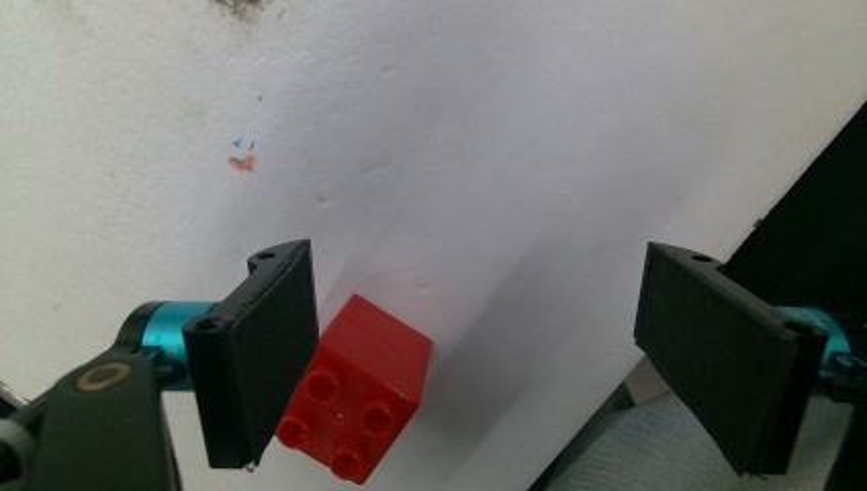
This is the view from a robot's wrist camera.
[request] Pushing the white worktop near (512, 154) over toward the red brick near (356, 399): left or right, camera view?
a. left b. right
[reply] a.
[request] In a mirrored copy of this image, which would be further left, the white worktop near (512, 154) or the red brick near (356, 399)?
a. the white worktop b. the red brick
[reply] a.
